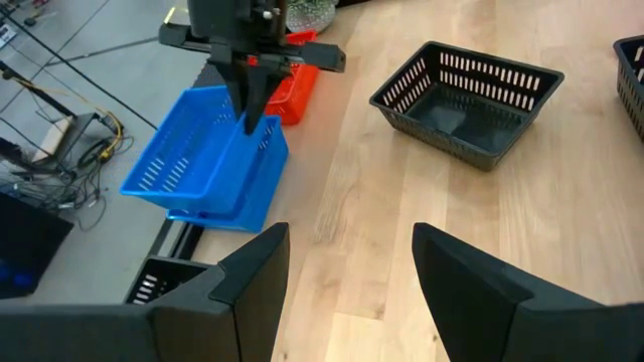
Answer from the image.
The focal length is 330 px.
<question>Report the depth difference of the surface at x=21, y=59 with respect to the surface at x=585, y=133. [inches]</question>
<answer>about 135.5 in</answer>
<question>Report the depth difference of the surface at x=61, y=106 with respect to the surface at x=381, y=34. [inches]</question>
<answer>about 82.1 in</answer>
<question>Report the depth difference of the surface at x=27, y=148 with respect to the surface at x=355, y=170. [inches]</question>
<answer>about 81.5 in</answer>
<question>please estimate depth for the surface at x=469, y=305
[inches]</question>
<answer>about 2.9 in</answer>
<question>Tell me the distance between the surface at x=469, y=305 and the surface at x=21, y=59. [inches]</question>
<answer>about 209.8 in</answer>
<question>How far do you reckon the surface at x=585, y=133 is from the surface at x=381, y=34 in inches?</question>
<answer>about 12.8 in</answer>
